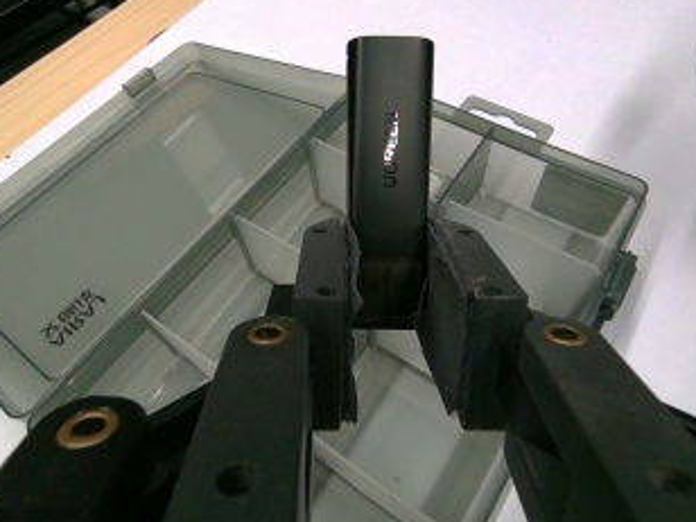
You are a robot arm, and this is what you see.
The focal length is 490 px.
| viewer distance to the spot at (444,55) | 30.0 centimeters. |
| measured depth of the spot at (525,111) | 26.9 centimeters. |
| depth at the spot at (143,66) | 31.6 centimeters. |
